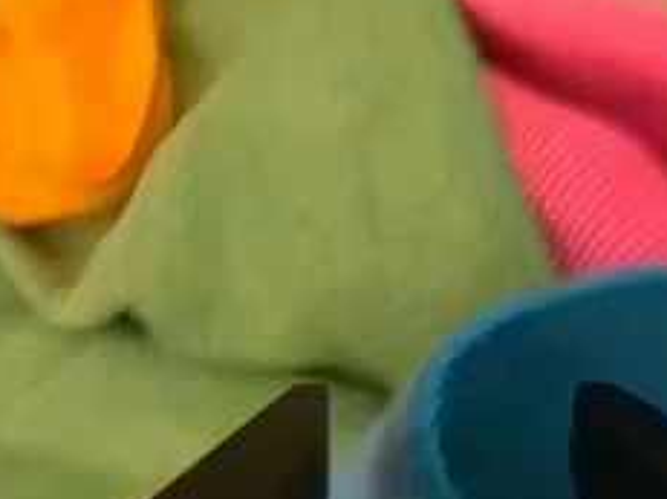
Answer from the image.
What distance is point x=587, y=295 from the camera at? The camera is 11.0 centimeters from point x=587, y=295.
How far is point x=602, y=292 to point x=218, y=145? Just about 9.8 centimeters.
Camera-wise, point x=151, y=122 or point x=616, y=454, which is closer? Should be point x=616, y=454.
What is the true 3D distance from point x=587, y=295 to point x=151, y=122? The distance is about 16.4 centimeters.
